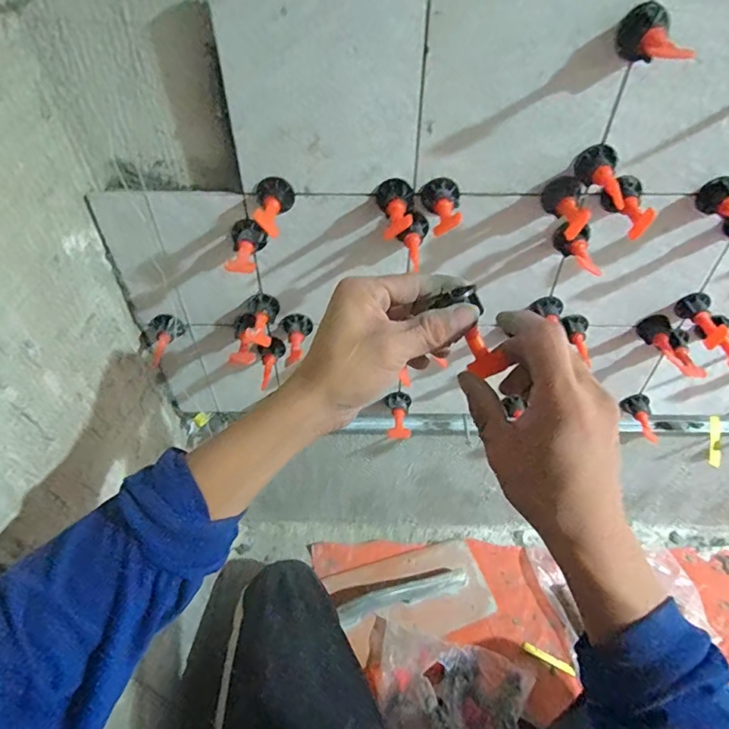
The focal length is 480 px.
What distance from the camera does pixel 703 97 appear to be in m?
0.366

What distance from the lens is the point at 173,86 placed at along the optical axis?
0.383m

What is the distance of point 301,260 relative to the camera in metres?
0.467

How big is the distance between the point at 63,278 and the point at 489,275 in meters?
0.383

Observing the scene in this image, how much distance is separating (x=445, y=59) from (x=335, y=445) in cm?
51.8

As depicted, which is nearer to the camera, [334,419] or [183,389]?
[334,419]

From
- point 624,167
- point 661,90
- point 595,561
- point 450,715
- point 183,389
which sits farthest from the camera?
point 450,715

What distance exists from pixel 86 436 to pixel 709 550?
1017 millimetres

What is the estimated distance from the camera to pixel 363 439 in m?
0.717

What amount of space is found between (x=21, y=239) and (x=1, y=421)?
0.131 meters

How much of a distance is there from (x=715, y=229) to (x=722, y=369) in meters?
0.209

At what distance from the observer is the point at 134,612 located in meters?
0.277

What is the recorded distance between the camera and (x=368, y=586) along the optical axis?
824 millimetres

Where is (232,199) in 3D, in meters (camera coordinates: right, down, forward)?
(-0.117, -0.146, 0.426)

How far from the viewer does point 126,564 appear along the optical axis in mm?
274

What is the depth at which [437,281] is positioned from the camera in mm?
321

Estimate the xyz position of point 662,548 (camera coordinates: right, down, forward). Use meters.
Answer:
(0.516, 0.318, 0.835)

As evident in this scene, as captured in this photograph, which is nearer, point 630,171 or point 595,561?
point 595,561

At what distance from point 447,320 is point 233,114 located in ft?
0.791

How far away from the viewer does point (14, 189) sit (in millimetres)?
344

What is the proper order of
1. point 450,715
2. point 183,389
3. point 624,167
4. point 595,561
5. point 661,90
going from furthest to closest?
1. point 450,715
2. point 183,389
3. point 624,167
4. point 661,90
5. point 595,561

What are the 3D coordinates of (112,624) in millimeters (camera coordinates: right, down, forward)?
(-141, 146, 271)

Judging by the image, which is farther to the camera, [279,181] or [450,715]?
[450,715]
